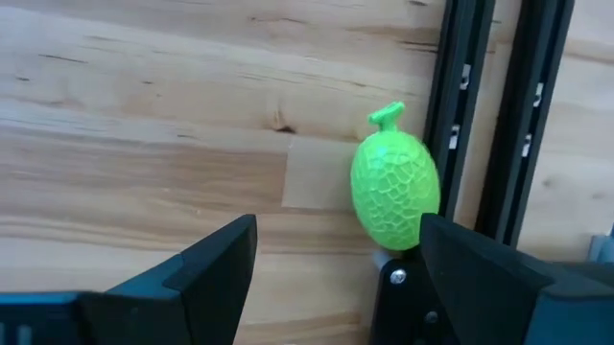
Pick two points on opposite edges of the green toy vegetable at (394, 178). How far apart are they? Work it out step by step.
True span ~ 4.7 cm
Opposite edges: (353, 199), (431, 160)
Apparent span = sqrt((431 - 353)**2 + (199 - 160)**2) = 87 px
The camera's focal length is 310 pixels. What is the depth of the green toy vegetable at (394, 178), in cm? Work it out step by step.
Depth = focal length * true span / apparent span = 310 * 4.7 / 87 = 16.7 cm
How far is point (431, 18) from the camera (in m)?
0.196
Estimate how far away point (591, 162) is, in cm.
24.2
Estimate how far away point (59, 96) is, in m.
0.164
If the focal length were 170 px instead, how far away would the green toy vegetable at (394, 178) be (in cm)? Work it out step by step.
Depth = focal length * true span / apparent span = 170 * 4.7 / 87 = 9.2 cm
